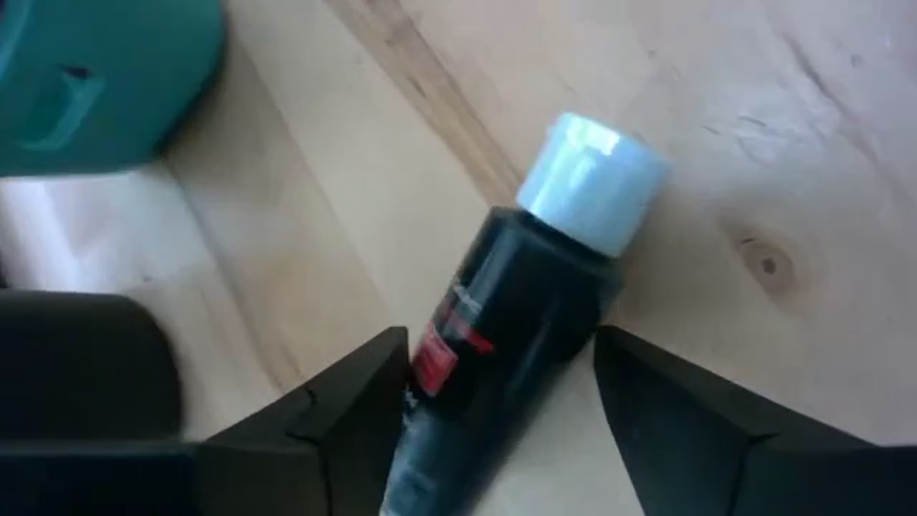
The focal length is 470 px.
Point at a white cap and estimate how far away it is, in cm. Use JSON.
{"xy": [596, 174], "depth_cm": 8.5}
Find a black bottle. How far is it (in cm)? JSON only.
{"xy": [536, 284], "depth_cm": 8.7}
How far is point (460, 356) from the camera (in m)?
0.09
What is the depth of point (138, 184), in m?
0.19
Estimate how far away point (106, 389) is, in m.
0.15
